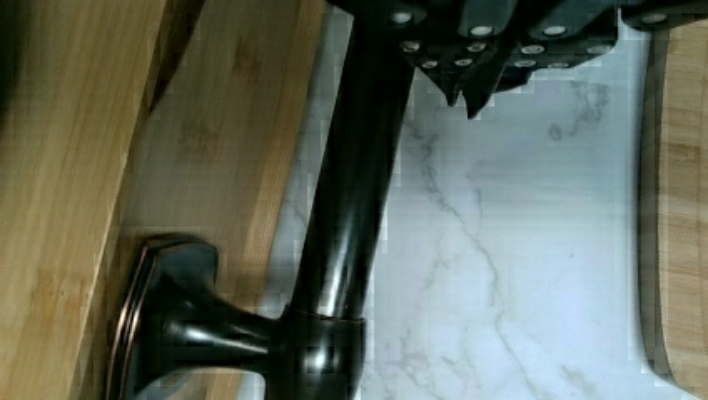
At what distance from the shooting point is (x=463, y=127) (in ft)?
0.76

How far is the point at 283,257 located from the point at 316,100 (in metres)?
0.07

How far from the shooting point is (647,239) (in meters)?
0.21

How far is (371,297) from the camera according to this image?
0.745ft

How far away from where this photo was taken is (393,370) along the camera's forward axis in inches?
8.77

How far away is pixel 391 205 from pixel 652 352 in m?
0.12

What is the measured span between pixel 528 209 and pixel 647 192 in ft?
0.15

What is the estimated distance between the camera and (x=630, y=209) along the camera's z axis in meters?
0.22

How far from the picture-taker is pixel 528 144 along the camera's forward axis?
8.94 inches

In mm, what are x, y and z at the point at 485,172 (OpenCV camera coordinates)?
(54, -10, 228)

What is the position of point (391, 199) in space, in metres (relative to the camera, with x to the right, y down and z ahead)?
(0.013, 0.002, 0.231)

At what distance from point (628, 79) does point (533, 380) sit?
13.6 centimetres

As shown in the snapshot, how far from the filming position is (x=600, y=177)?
22.2 centimetres

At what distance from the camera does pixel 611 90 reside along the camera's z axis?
226 mm

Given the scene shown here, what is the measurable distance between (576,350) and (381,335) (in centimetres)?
8.2

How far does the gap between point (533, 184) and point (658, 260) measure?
0.06 metres

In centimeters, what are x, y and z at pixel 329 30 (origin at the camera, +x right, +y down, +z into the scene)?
(-1.5, -7.6, 24.0)

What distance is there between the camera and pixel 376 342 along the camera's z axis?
22.5cm
